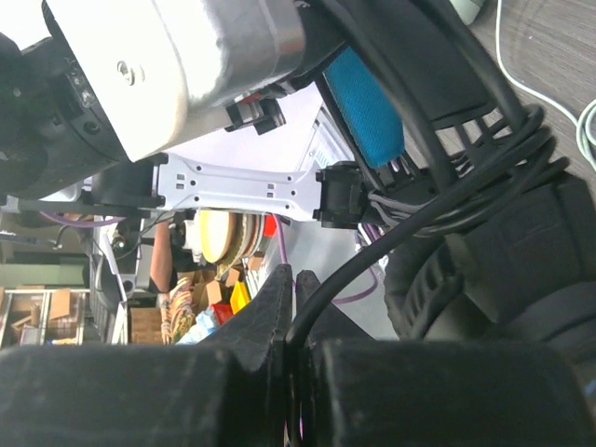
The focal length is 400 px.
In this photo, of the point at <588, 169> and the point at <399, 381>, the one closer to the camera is the point at <399, 381>.
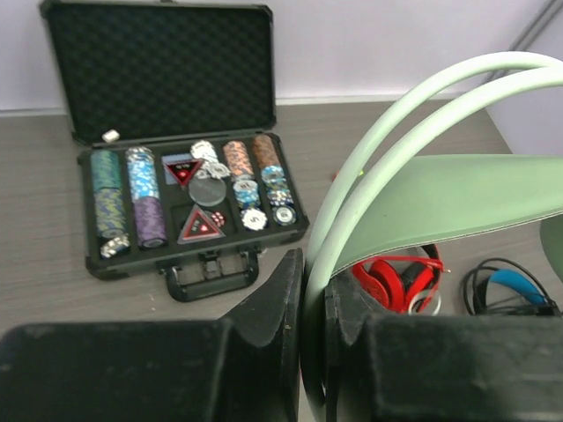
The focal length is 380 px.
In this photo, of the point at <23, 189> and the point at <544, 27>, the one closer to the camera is the point at <23, 189>.
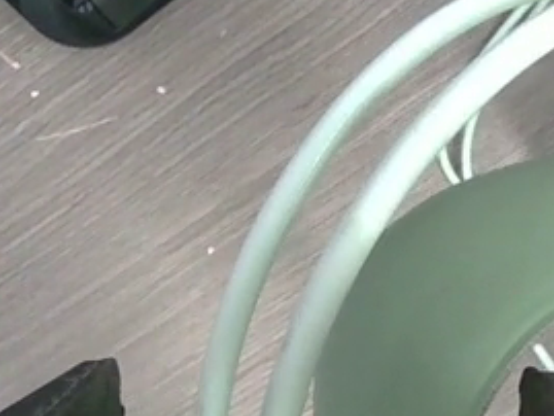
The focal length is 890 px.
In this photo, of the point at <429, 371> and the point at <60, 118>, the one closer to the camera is the point at <429, 371>.
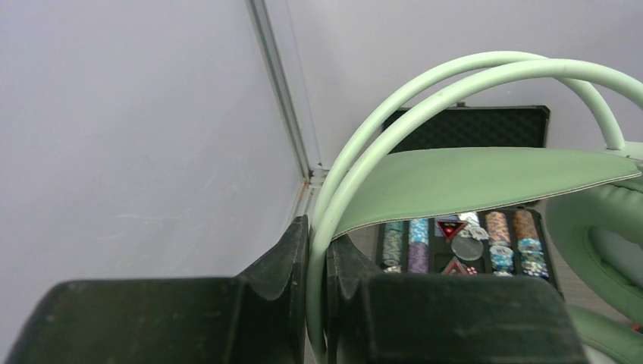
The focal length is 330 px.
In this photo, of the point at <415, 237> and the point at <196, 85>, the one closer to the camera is the point at <196, 85>.
